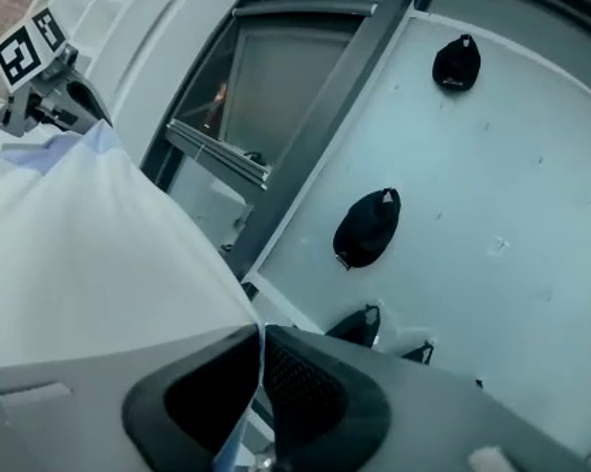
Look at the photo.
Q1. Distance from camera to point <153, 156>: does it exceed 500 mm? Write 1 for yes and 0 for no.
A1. 1

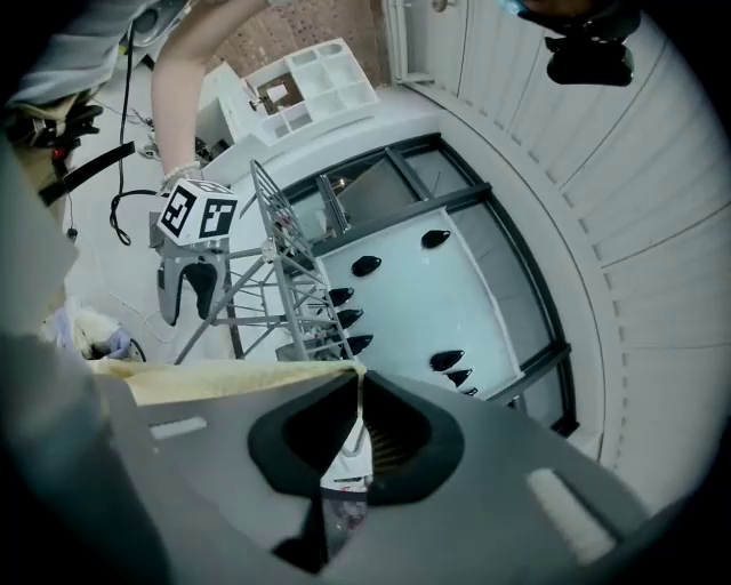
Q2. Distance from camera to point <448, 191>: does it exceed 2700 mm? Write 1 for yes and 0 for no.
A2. 0

